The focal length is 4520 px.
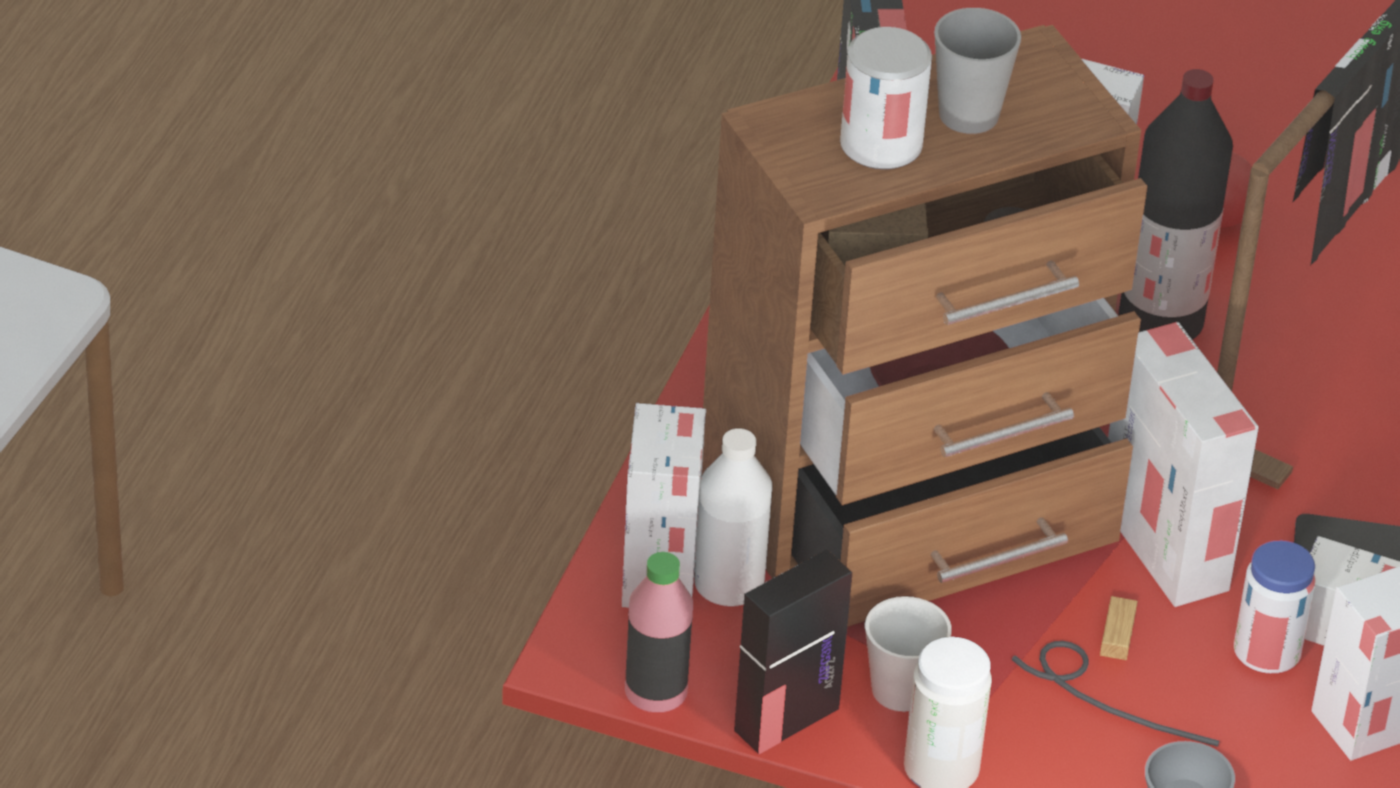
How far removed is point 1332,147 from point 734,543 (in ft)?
2.29

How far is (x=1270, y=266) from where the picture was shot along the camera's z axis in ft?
15.32

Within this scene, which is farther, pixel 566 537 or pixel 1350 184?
pixel 566 537

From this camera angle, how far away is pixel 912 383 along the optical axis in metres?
4.08

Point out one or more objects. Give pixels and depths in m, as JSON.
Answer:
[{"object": "cup", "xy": [900, 646], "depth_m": 4.202}]

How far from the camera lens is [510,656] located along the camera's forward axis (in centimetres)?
526.7

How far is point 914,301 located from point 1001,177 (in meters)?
0.14

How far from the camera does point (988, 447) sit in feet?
13.73

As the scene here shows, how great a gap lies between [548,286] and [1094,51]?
1063mm

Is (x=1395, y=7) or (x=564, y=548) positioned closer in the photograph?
(x=1395, y=7)

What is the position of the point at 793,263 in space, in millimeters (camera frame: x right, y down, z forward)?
(83, -117, 4038)

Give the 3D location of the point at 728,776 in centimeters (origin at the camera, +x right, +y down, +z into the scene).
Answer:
(3.2, 43.5, 514.4)

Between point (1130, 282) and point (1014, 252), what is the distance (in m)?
0.15

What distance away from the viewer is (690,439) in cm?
417.9

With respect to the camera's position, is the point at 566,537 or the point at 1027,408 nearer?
the point at 1027,408

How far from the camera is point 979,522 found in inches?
166.17

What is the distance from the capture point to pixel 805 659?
161.00 inches

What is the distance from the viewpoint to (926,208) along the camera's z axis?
13.872ft
